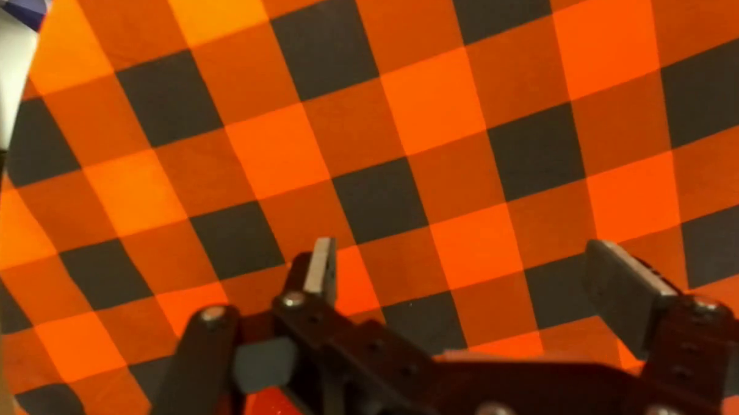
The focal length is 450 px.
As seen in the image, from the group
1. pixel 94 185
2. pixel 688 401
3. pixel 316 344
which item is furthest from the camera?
pixel 94 185

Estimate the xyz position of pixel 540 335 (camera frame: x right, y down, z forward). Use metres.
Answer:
(0.096, 0.072, 0.250)

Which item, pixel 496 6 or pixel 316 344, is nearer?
pixel 316 344

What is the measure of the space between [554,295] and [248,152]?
17.8 cm

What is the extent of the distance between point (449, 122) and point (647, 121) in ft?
0.302

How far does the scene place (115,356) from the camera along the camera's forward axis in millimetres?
274

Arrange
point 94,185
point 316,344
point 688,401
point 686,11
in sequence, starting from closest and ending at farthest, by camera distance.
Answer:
point 688,401
point 316,344
point 686,11
point 94,185

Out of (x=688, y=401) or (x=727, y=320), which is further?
(x=727, y=320)

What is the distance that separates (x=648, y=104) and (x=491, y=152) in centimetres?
7.3

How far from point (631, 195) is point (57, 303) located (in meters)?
0.321

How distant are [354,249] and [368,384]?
154 millimetres

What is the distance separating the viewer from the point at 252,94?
0.215 metres

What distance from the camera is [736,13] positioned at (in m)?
0.190

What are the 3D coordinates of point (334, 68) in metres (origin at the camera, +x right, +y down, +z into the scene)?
(-0.016, -0.065, 0.209)

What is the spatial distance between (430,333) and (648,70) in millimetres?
170

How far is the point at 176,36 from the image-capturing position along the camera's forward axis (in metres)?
0.209

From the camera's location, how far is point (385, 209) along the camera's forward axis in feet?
0.756

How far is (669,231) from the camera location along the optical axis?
0.738 feet

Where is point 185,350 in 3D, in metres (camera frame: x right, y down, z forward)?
(-0.039, 0.031, 0.097)

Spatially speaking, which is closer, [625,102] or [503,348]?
[625,102]

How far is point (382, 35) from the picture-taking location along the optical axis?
20.3 centimetres

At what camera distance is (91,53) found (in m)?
0.214

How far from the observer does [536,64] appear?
0.203 meters
